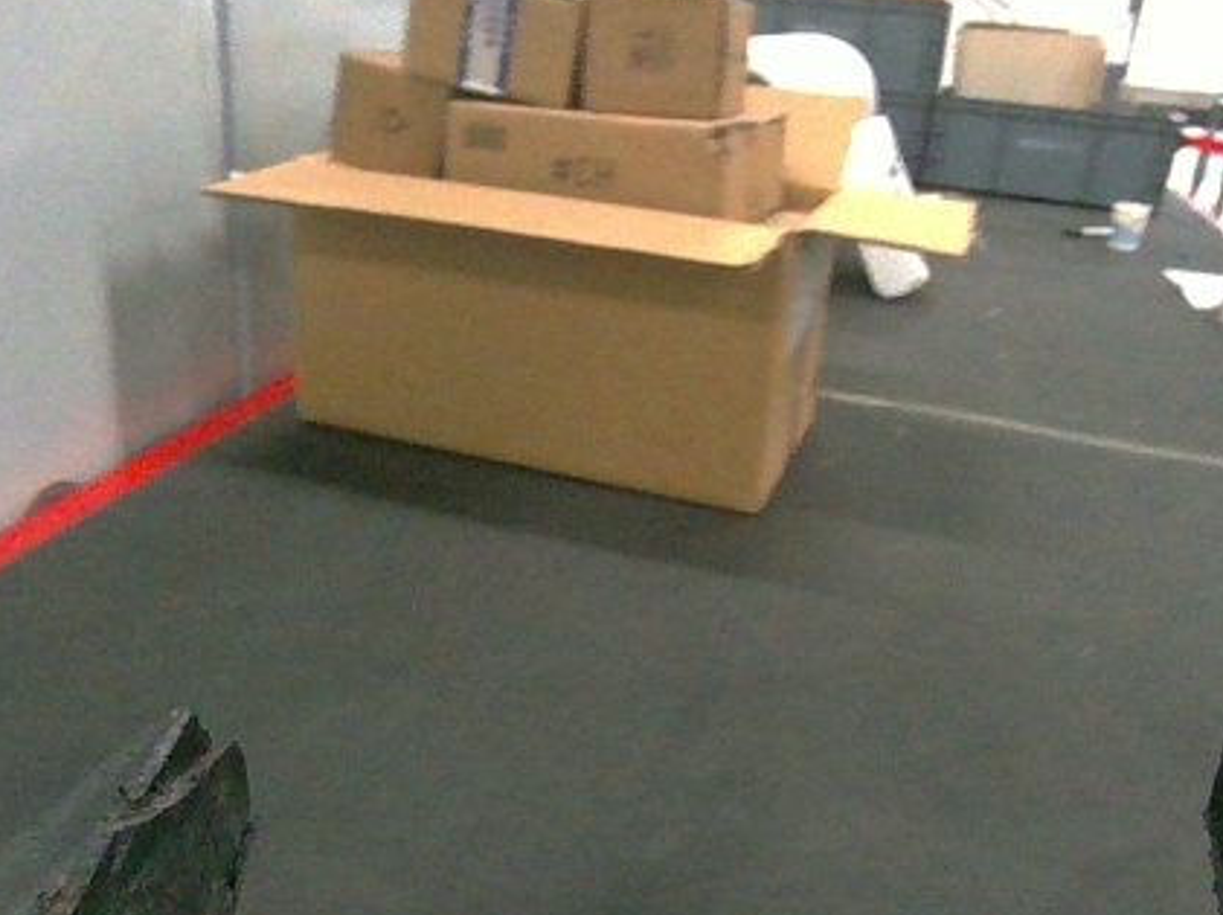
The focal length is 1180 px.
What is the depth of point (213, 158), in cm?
110.0
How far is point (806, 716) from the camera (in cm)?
74.8
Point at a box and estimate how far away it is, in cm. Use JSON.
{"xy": [663, 50], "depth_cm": 95.9}
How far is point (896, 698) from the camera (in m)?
0.78
